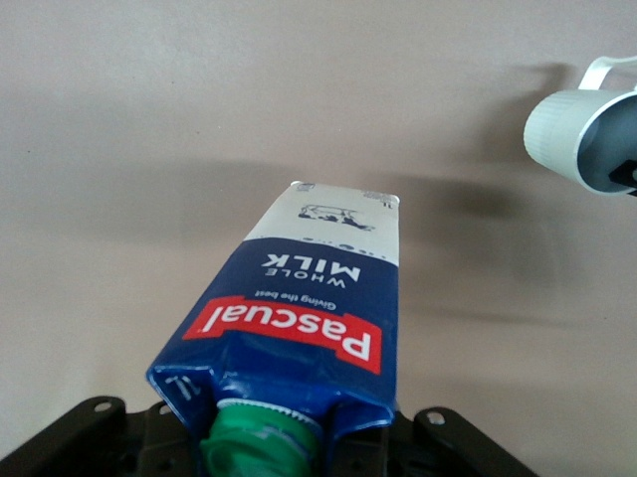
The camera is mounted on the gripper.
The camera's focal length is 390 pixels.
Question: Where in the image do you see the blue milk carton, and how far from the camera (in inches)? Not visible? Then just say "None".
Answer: 310,299, 4.5 in

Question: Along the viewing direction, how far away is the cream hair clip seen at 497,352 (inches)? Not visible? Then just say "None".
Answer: None

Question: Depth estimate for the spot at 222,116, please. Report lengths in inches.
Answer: 16.9

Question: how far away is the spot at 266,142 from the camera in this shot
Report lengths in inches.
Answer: 17.2

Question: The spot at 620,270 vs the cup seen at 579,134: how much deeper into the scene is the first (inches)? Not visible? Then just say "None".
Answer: 6.3

